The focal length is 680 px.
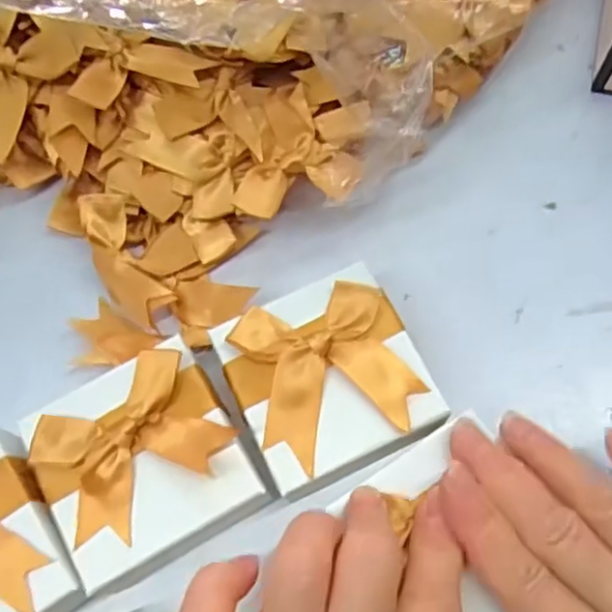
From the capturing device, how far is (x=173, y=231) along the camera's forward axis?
0.297m

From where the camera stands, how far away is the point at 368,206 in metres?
0.305

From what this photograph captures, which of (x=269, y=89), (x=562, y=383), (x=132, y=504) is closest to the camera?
(x=132, y=504)

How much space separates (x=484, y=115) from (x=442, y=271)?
0.268 feet

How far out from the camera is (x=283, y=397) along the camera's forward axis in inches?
9.86

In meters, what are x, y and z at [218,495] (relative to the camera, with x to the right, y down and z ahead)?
(-0.031, 0.068, 0.242)

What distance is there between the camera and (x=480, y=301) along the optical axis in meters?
0.291

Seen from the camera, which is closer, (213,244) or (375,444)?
(375,444)

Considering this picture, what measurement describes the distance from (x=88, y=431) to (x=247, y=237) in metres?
0.108

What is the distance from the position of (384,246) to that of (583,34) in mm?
152

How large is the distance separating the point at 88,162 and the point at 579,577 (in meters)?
0.247

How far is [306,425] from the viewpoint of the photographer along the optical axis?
0.249m

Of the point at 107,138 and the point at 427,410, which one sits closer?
the point at 427,410

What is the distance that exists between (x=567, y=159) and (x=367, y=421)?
0.159m

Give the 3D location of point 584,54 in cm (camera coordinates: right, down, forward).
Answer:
(13.5, -12.2, 33.3)

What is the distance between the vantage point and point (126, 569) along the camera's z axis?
235 millimetres

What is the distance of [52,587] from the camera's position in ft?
0.765

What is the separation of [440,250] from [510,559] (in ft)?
0.432

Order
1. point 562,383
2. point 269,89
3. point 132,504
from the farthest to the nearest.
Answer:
point 269,89 → point 562,383 → point 132,504

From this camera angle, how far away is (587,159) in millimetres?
313

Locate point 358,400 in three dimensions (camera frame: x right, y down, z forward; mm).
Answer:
(19, 35, 250)

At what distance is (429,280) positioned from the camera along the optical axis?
0.294 m

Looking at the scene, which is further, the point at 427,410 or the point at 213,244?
the point at 213,244
